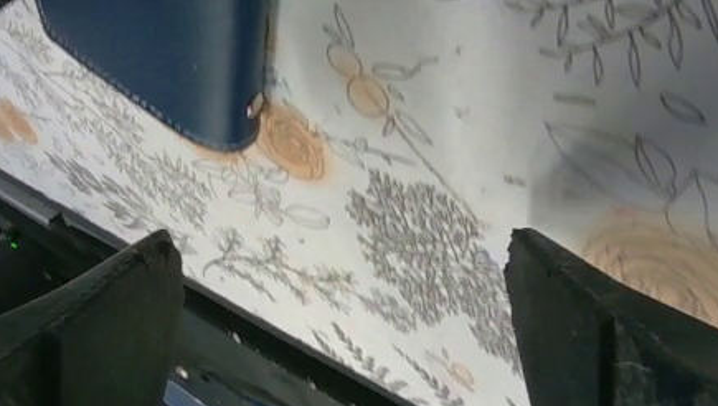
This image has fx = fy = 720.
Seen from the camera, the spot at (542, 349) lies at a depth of 12.2 centimeters.
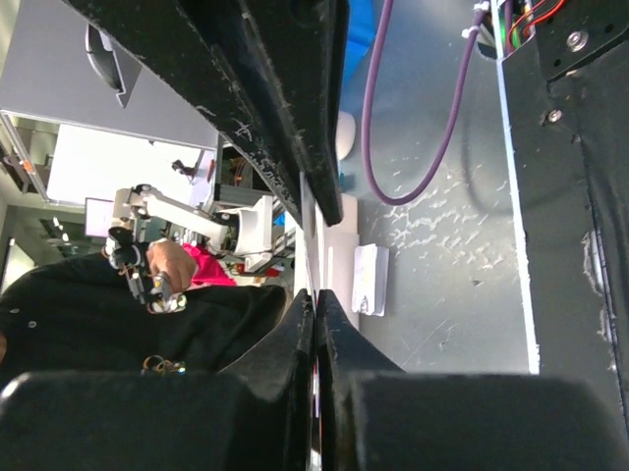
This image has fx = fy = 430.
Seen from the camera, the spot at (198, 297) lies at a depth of 100.4 centimeters.
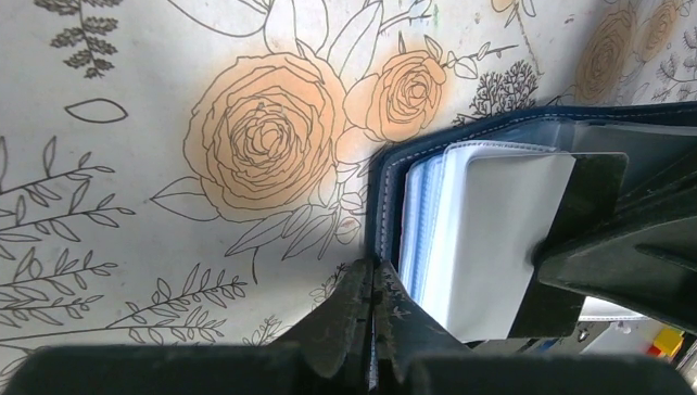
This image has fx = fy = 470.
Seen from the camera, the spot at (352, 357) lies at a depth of 7.4 centimeters.
